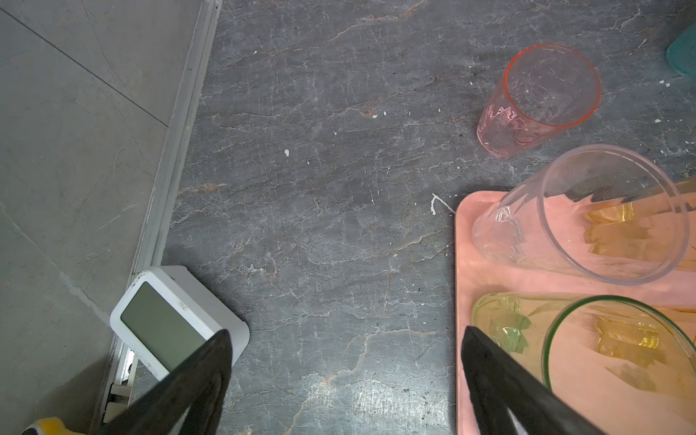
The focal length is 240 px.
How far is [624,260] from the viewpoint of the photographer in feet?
0.553

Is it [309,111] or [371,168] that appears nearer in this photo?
[371,168]

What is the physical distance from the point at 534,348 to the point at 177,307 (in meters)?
0.313

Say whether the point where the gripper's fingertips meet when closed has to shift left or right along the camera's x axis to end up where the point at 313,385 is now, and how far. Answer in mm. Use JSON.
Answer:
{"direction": "left", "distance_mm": 38}

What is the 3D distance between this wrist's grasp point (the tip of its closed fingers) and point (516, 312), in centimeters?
16.3

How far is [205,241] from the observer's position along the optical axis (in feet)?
1.050

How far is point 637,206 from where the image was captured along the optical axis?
0.169 metres

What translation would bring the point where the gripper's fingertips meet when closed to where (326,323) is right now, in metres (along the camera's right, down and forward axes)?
(-0.024, 0.078, 0.192)

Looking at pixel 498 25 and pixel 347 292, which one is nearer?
pixel 347 292

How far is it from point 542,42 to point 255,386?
0.559 metres

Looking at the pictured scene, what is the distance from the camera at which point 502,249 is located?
0.223 metres

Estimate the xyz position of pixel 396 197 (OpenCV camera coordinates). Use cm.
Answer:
(6.2, -1.1, 31.0)

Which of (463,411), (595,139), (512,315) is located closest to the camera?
(512,315)

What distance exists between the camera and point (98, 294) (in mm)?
330

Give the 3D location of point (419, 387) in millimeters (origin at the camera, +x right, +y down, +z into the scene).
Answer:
(78, 183, 264)

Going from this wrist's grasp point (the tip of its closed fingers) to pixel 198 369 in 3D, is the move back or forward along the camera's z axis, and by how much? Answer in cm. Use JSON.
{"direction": "back", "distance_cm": 2.0}

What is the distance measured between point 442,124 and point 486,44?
13.4 cm

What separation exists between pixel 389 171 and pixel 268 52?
0.258 m

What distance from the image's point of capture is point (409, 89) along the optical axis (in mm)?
340

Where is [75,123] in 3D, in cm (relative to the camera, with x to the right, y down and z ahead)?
(-32.4, -9.1, 29.0)

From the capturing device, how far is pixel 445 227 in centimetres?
29.6

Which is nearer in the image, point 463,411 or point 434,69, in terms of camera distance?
point 463,411

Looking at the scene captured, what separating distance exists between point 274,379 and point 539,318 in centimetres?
26.7

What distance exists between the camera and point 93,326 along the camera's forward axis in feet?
1.073

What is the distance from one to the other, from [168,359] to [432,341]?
280 millimetres

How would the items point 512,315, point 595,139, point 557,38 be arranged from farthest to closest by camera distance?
point 557,38, point 595,139, point 512,315

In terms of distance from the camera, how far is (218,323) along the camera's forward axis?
0.256 m
